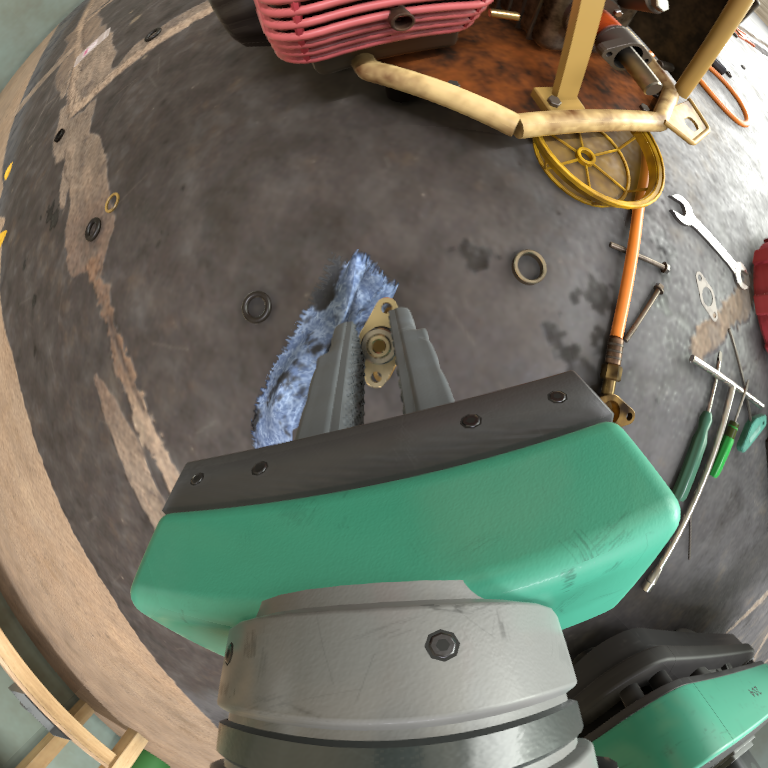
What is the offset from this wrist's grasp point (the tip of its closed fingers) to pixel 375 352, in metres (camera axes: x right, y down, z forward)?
(0.000, 0.010, -0.001)

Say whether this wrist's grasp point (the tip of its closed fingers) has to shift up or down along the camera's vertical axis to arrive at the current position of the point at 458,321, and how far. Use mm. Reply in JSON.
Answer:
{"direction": "up", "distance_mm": 24}

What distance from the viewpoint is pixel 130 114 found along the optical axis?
10.50 inches

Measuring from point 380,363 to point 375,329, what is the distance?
0.019m

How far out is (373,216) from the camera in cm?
26.1

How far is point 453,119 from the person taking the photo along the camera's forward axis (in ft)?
0.803

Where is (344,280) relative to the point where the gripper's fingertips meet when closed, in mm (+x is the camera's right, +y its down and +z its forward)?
(-27, -54, 68)

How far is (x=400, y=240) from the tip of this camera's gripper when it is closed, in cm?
12.3

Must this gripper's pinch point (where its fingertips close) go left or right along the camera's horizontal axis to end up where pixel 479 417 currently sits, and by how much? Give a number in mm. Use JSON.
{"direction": "right", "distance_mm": 25}

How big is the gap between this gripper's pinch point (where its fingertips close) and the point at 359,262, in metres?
0.090

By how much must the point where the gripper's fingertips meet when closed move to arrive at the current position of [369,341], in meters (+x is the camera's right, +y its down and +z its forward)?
(-0.004, 0.004, -0.001)

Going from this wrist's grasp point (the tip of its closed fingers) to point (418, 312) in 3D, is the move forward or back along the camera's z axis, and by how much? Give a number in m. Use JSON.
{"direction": "forward", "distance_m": 0.083}

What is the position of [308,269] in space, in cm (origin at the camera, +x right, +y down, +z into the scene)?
(-6.6, -9.9, 27.0)

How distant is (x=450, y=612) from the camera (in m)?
0.032

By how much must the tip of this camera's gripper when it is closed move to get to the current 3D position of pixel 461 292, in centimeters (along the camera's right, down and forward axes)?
(6.9, -4.8, 7.8)

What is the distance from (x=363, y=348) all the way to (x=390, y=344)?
0.015 metres

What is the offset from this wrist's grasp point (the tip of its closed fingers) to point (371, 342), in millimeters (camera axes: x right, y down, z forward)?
(-3, 5, -1)

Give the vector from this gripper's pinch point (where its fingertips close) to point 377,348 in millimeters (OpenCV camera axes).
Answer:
(1, 8, 2)

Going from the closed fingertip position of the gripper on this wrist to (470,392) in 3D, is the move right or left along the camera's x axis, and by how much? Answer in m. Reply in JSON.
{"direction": "right", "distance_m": 0.076}
